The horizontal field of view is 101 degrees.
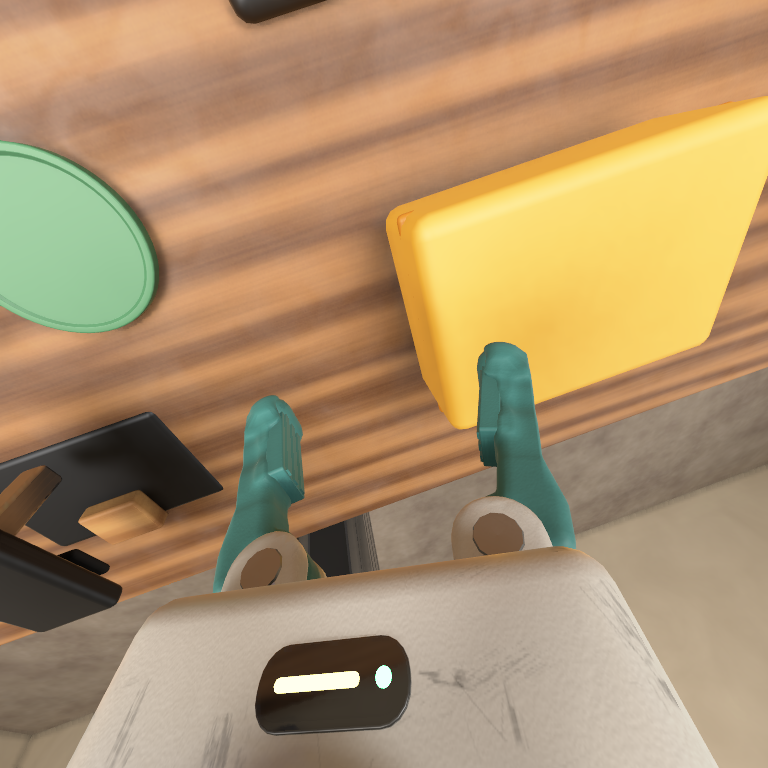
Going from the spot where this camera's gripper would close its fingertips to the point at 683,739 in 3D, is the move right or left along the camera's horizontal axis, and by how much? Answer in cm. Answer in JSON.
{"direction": "right", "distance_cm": 2.7}

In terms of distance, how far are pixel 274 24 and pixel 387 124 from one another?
81 mm

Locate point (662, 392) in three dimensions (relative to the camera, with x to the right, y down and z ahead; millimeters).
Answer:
(387, 12, 432)

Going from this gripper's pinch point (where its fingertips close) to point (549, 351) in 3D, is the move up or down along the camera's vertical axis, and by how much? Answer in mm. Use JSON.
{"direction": "up", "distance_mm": 26}

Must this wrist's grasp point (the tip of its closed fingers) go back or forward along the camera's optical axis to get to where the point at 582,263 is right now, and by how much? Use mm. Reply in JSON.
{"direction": "forward", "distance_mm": 64}

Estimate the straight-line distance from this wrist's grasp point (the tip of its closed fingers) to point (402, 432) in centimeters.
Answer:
25.6

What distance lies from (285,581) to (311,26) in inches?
11.10

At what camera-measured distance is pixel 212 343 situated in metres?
0.271

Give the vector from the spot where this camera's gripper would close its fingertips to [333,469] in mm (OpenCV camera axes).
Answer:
(-62, 102, 258)

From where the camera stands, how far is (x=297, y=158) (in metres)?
0.216

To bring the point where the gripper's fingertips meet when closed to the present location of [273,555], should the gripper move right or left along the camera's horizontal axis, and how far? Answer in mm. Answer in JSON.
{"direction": "left", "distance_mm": 24}

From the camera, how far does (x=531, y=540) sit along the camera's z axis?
5.7cm

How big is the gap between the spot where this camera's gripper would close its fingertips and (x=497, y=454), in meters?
0.054

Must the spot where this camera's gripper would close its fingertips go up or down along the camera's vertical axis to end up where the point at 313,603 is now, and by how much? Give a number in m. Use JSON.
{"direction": "down", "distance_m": 0.029}

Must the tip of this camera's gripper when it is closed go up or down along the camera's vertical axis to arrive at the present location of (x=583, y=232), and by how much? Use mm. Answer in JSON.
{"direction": "up", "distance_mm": 89}

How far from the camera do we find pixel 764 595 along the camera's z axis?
1821 mm

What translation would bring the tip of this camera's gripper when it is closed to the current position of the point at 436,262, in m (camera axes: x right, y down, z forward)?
(0.029, -0.069, 0.047)

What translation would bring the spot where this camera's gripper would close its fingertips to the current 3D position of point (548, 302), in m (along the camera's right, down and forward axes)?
(0.104, -0.054, 0.073)

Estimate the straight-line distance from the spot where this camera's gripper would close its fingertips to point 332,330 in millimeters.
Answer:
179

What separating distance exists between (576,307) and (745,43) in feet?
0.840
